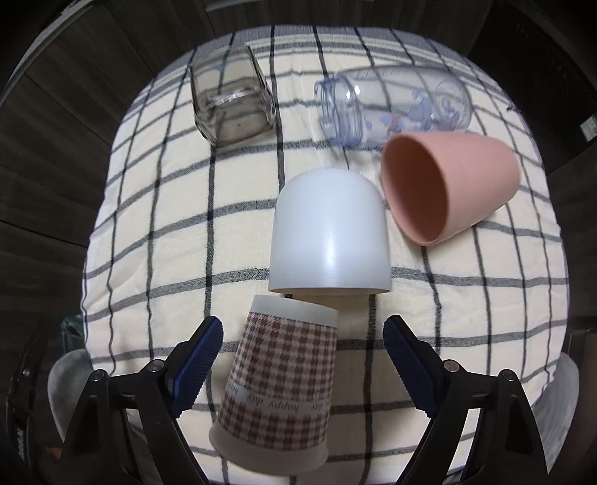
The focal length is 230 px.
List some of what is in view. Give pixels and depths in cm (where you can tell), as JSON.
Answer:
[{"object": "checked cloth", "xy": [149, 231], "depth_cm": 17.2}, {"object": "square glass", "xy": [233, 105]}, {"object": "houndstooth-patterned cup", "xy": [278, 388], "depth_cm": 9.3}, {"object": "white cup", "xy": [328, 231], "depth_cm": 9.9}, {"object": "pink cup", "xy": [452, 187], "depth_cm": 9.4}, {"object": "clear bottle", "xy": [392, 101]}]

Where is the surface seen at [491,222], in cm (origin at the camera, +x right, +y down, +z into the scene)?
(17.2, -3.1, 15.6)

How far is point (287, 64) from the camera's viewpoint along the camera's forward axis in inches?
7.72

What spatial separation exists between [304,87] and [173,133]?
0.144m

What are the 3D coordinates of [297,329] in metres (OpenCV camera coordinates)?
(-0.002, 0.034, 0.105)

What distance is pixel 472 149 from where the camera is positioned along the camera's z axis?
98mm

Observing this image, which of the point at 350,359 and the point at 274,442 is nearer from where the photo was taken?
the point at 274,442

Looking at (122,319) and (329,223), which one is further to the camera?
(122,319)

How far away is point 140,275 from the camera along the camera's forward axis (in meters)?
0.166

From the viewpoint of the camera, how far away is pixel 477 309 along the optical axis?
0.478ft

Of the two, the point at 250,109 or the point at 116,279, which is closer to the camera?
the point at 250,109

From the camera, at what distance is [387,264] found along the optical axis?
0.348 ft

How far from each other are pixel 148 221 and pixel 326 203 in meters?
0.166

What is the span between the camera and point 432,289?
0.152m

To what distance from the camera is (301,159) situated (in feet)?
0.573

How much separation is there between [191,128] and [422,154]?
210 mm

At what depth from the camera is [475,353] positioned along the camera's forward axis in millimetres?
139

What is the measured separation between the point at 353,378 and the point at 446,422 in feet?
0.357
